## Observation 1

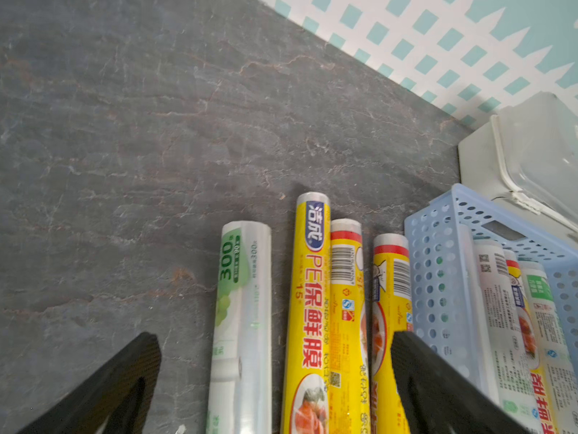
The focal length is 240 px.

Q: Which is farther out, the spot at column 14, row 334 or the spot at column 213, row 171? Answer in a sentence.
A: Ranking the spot at column 14, row 334 and the spot at column 213, row 171 by depth, the farther comes out as the spot at column 213, row 171.
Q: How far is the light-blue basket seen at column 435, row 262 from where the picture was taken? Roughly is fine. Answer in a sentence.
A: In camera coordinates, the light-blue basket seen at column 435, row 262 has a depth of 30 centimetres.
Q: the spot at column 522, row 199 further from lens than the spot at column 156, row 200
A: yes
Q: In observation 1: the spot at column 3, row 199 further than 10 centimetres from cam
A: yes
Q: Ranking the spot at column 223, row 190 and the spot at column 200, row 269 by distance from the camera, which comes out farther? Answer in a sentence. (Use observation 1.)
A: Depth comparison of the spot at column 223, row 190 and the spot at column 200, row 269: the farther is the spot at column 223, row 190.
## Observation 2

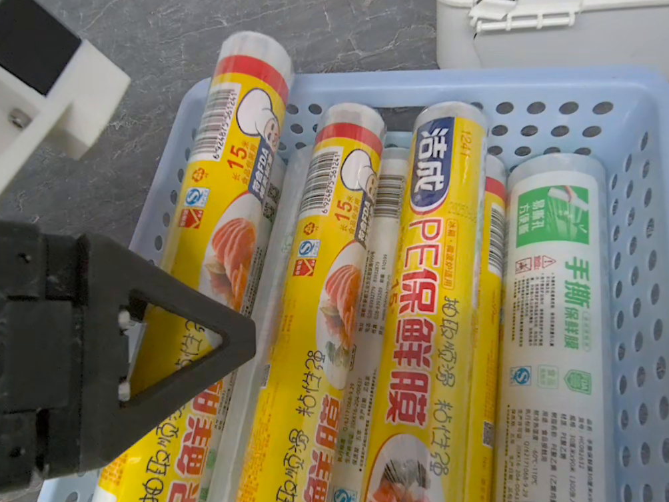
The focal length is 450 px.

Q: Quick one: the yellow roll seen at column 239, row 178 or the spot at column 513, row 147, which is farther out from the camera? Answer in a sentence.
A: Depth comparison of the spot at column 513, row 147 and the yellow roll seen at column 239, row 178: the farther is the spot at column 513, row 147.
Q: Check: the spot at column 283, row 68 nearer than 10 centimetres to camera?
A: no
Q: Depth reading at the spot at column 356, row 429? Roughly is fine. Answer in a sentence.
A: The z-distance from the camera to the spot at column 356, row 429 is 22 centimetres.
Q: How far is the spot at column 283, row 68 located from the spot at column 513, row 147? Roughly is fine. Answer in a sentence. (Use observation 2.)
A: The spot at column 283, row 68 and the spot at column 513, row 147 are 14 centimetres apart.
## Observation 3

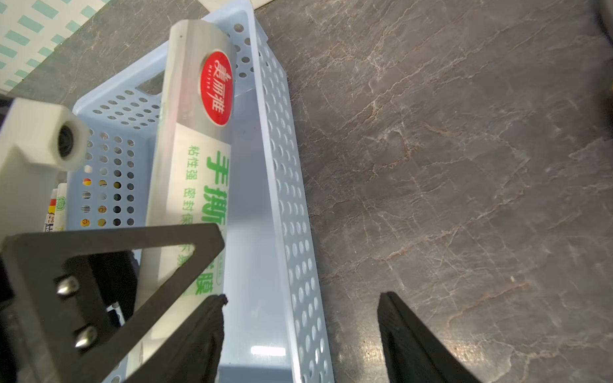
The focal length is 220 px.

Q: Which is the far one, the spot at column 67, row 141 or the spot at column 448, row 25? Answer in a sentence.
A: Checking the spot at column 67, row 141 against the spot at column 448, row 25, the farther from the camera turns out to be the spot at column 448, row 25.
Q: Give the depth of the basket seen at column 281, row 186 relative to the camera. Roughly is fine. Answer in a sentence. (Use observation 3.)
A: Looking through the camera, the basket seen at column 281, row 186 is about 16 centimetres away.
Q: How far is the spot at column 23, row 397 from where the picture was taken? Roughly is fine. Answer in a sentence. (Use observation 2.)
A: The spot at column 23, row 397 appears at a camera distance of 10 centimetres.
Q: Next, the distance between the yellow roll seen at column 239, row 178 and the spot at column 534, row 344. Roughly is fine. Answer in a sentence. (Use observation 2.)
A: The distance of the yellow roll seen at column 239, row 178 from the spot at column 534, row 344 is about 16 centimetres.
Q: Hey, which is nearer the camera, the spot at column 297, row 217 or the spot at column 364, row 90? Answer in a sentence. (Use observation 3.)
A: Looking at the spot at column 297, row 217 and the spot at column 364, row 90, what sits nearer the lens is the spot at column 297, row 217.
